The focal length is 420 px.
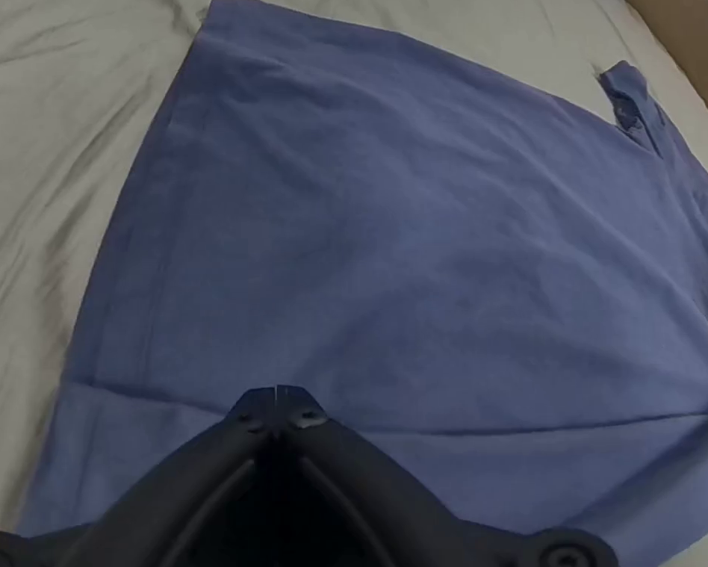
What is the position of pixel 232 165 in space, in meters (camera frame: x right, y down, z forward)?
(-0.060, -0.059, 0.201)

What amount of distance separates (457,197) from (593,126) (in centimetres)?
23.6

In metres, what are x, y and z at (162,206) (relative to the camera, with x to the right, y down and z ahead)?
(-0.088, -0.034, 0.179)

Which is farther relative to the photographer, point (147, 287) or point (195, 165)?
point (195, 165)

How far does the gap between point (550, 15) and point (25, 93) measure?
637mm

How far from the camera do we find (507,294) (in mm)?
233

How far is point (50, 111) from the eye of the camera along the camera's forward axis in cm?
17.5

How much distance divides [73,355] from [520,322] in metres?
0.218

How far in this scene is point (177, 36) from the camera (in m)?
0.229

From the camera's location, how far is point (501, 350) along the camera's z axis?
21.6 centimetres

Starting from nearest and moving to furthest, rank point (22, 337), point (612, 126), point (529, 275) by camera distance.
point (22, 337) < point (529, 275) < point (612, 126)

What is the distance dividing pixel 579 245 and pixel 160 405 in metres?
0.275

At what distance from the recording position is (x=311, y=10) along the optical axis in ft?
0.948

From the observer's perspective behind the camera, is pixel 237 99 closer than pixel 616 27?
Yes

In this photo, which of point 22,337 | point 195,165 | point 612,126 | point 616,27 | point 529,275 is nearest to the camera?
point 22,337

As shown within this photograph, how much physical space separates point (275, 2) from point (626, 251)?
34.1 centimetres

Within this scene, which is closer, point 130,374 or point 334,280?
point 130,374

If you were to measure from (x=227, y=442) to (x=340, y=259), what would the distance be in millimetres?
127

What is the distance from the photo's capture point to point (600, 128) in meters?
0.372

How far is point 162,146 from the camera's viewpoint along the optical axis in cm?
19.2

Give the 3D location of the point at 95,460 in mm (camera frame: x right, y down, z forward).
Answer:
(-89, 69, 128)

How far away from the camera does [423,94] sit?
28.5 centimetres

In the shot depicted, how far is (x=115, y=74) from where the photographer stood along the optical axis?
20.0 centimetres
